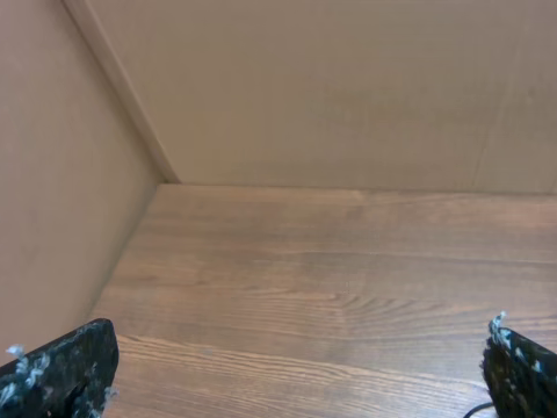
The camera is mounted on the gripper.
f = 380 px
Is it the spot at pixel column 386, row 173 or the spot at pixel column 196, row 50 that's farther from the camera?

spot at pixel column 386, row 173

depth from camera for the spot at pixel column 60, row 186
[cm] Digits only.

71.4

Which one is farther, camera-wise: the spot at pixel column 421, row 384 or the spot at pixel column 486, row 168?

spot at pixel column 486, row 168

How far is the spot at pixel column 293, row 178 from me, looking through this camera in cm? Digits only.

85.5

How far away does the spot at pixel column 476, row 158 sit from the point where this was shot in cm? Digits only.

69.3

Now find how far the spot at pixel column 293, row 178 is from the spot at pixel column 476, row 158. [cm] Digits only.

38.1

